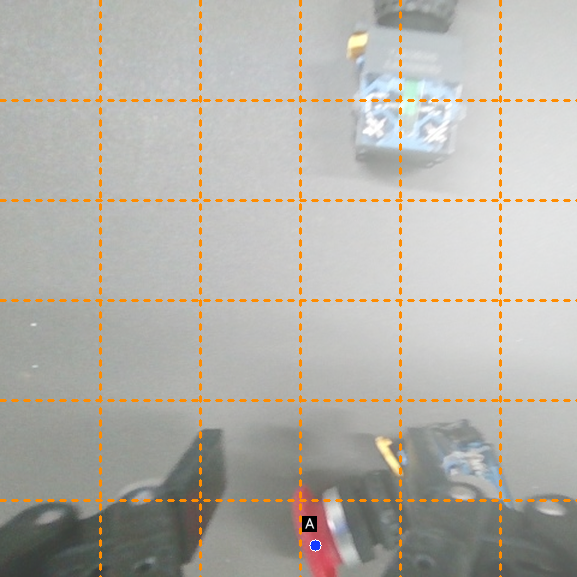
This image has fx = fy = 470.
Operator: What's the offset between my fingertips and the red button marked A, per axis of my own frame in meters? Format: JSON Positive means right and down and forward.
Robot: {"right_m": 0.000, "down_m": 0.027, "forward_m": -0.001}
